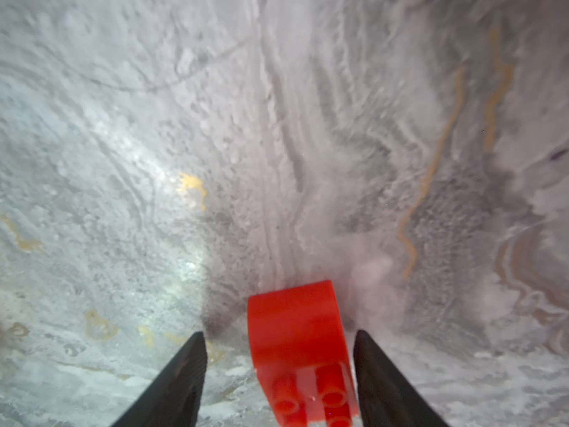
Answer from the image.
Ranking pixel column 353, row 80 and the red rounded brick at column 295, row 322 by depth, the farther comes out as the red rounded brick at column 295, row 322.
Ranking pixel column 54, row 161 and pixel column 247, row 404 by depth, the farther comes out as pixel column 247, row 404.
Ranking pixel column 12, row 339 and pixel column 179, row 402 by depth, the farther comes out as pixel column 12, row 339.
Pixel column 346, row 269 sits 9 cm from the camera.
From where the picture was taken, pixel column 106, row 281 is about 9 cm away.
